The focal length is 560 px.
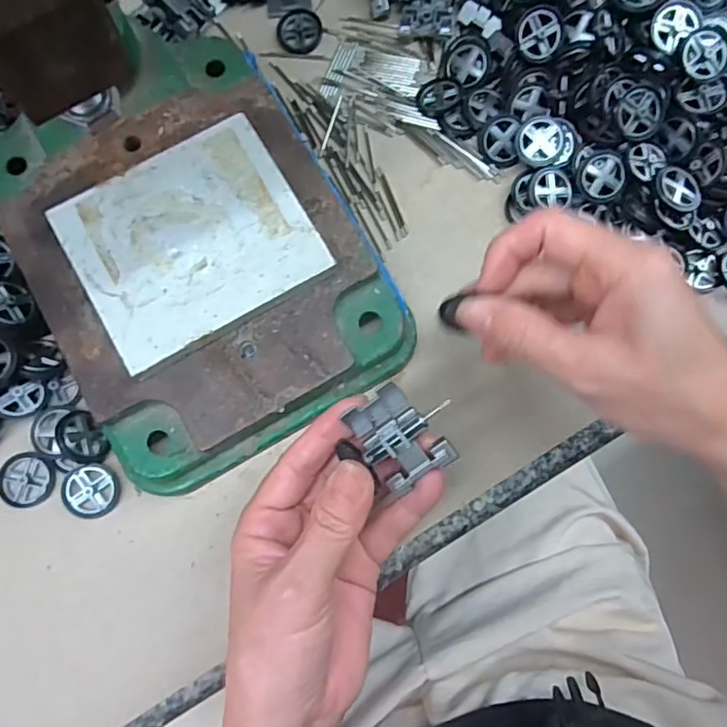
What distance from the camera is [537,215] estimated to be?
221mm

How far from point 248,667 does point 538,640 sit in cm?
26.2

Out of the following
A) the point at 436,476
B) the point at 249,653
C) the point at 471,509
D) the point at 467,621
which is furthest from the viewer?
the point at 467,621

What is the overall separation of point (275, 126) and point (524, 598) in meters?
0.37

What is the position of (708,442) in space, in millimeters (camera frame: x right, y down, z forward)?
(130, 30, 211)

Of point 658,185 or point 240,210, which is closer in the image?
point 240,210

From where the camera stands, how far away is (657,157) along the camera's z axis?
0.31 m

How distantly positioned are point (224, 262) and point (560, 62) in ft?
0.72

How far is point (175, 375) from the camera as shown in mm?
263

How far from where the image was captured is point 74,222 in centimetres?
26.5

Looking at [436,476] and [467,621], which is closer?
[436,476]

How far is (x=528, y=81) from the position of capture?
31.8cm

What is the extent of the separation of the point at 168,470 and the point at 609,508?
0.36m

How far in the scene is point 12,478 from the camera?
28.7 centimetres

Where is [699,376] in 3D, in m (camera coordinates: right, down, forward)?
(0.121, 0.005, 0.202)

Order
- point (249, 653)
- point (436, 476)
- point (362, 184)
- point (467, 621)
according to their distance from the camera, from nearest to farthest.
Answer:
point (249, 653)
point (436, 476)
point (362, 184)
point (467, 621)

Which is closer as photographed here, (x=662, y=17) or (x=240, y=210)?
(x=240, y=210)

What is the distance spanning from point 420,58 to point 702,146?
0.553 feet

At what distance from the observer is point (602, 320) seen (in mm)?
218

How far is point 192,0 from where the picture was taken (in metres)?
0.33

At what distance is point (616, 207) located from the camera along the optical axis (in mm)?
311

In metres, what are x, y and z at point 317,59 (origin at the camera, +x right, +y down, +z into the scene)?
(-0.028, -0.186, 0.342)

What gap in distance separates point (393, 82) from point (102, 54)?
0.23 metres
